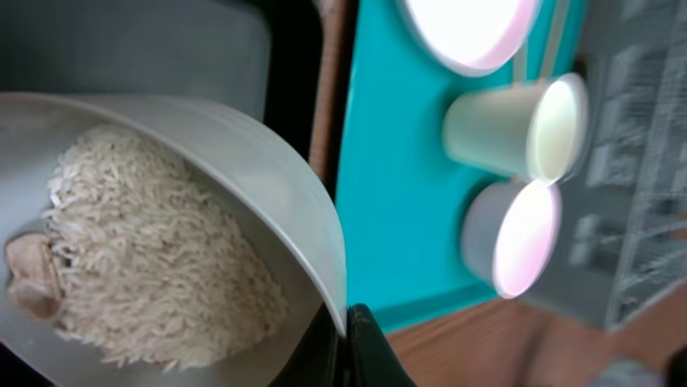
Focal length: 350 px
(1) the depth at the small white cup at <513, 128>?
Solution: Close to 9.5 inches.
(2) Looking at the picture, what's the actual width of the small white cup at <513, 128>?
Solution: Somewhere near 2.6 inches.
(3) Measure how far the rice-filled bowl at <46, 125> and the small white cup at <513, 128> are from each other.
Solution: Best guess: 9.8 inches.
